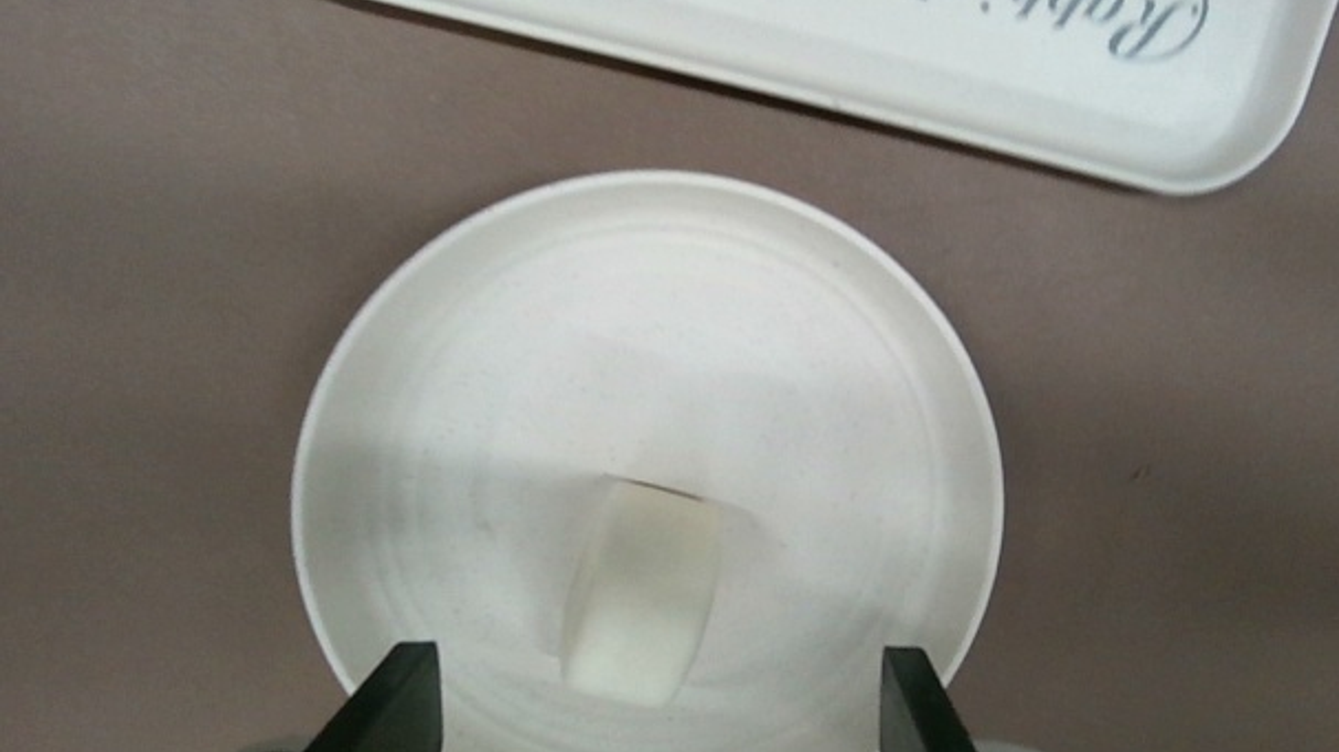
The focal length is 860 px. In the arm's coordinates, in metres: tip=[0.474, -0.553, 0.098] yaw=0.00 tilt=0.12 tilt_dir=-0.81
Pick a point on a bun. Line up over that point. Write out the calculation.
Bun: pixel (638, 592)
Spot straight below the gripper: (652, 571)
Error right in the image ~ -0.004 m
Error up in the image ~ -0.005 m
Image right, in the arm's axes = (cos(yaw), sin(yaw)) = (cos(0.00), sin(0.00)) = (1.000, 0.000)
Image up, in the arm's axes = (-sin(yaw), cos(yaw)) = (0.000, 1.000)
Move = error right * image right + error up * image up = -0.004 * (1.000, 0.000) + (-0.005) * (0.000, 1.000) = (-0.004, -0.005) m
New position = tip + move = (0.474, -0.553) + (-0.004, -0.005) = (0.470, -0.558) m
Distance to move = sqrt((-0.004)**2 + (-0.005)**2) = 0.006 m
Lined up to begin with (within 0.02 m)? 0.006 < 0.02, so yes
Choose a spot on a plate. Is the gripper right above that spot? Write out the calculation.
Plate: pixel (647, 305)
Spot straight below the gripper: (652, 571)
Error right in the image ~ 0.001 m
Error up in the image ~ 0.069 m
Image right, in the arm's axes = (cos(yaw), sin(yaw)) = (cos(0.00), sin(0.00)) = (1.000, 0.000)
Image up, in the arm's axes = (-sin(yaw), cos(yaw)) = (0.000, 1.000)
Move = error right * image right + error up * image up = 0.001 * (1.000, 0.000) + 0.069 * (0.000, 1.000) = (0.001, 0.069) m
New position = tip + move = (0.474, -0.553) + (0.001, 0.069) = (0.475, -0.484) m
Distance to move = sqrt(0.001**2 + 0.069**2) = 0.069 m
Lined up (within 0.02 m)? 0.069 >= 0.02, so no
